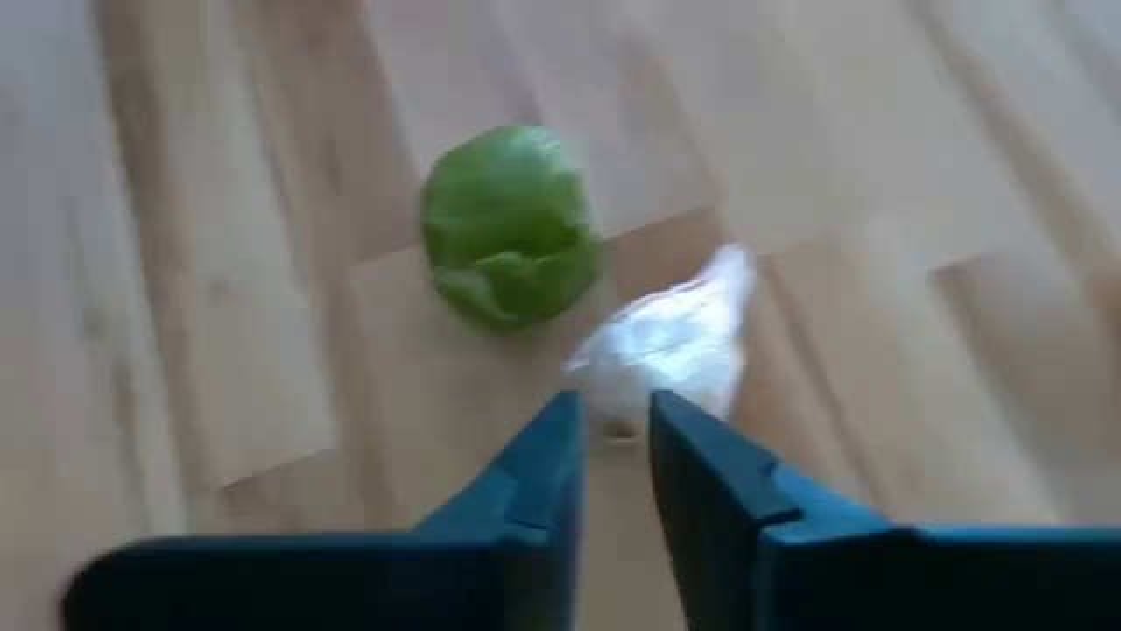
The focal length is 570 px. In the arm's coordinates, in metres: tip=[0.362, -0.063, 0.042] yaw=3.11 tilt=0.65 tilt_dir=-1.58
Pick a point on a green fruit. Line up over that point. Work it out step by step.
Green fruit: at (510, 225)
Spot straight below the gripper: (615, 432)
Gap right in the picture ≈ -0.024 m
Gap up in the picture ≈ 0.044 m
Picture right, in the arm's axes = (cos(yaw), sin(yaw)) = (cos(3.11), sin(3.11)) = (-1.000, 0.032)
Picture up, in the arm's axes = (-sin(yaw), cos(yaw)) = (-0.032, -1.000)
Move = gap right * picture right + gap up * picture up = -0.024 * (-1.000, 0.032) + 0.044 * (-0.032, -1.000) = (0.023, -0.045) m
New position = tip + move = (0.362, -0.063) + (0.023, -0.045) = (0.385, -0.108) m
Distance to move = sqrt(0.023^2 + (-0.045)^2) = 0.051 m
Lined up before the move (within 0.02 m)? 0.051 >= 0.02, so no
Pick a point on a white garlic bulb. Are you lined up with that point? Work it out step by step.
White garlic bulb: at (662, 347)
Spot straight below the gripper: (615, 432)
Gap right in the picture ≈ 0.010 m
Gap up in the picture ≈ 0.018 m
Picture right, in the arm's axes = (cos(yaw), sin(yaw)) = (cos(3.11), sin(3.11)) = (-1.000, 0.032)
Picture up, in the arm's axes = (-sin(yaw), cos(yaw)) = (-0.032, -1.000)
Move = gap right * picture right + gap up * picture up = 0.010 * (-1.000, 0.032) + 0.018 * (-0.032, -1.000) = (-0.011, -0.018) m
New position = tip + move = (0.362, -0.063) + (-0.011, -0.018) = (0.351, -0.081) m
Distance to move = sqrt((-0.011)^2 + (-0.018)^2) = 0.021 m
Lined up (within 0.02 m)? 0.021 >= 0.02, so no
